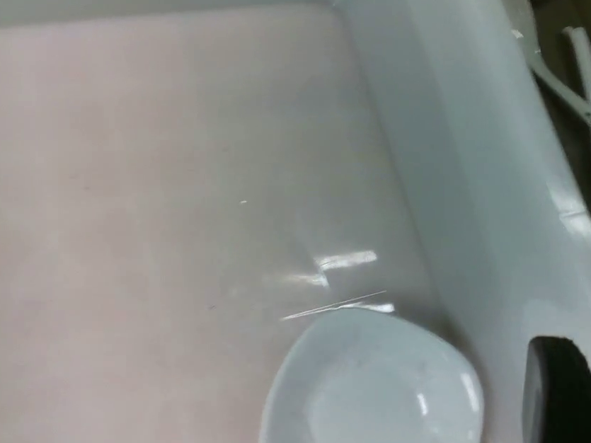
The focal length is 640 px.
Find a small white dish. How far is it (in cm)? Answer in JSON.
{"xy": [375, 407], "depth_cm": 39.3}
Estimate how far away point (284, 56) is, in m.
0.449
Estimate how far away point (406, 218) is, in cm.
44.1
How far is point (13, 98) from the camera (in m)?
0.388
